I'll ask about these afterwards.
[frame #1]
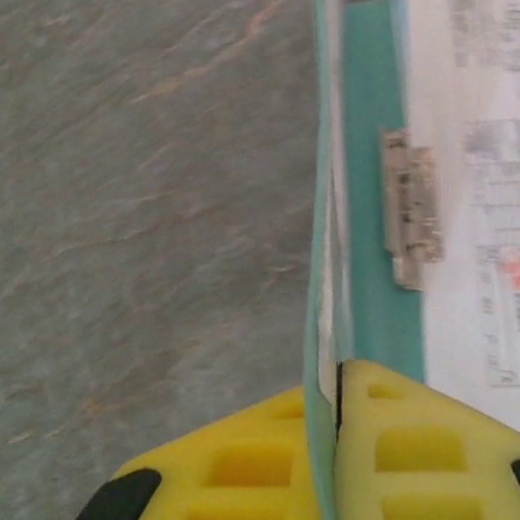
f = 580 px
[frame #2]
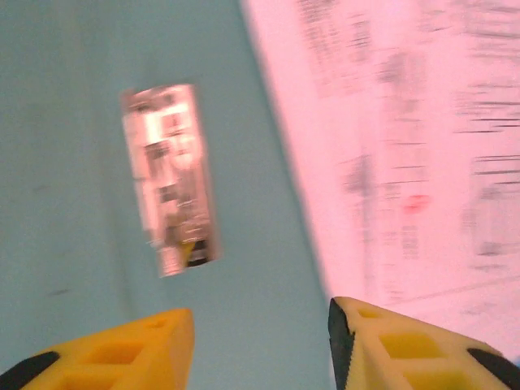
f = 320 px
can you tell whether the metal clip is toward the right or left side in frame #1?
Right

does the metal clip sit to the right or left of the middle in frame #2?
Left

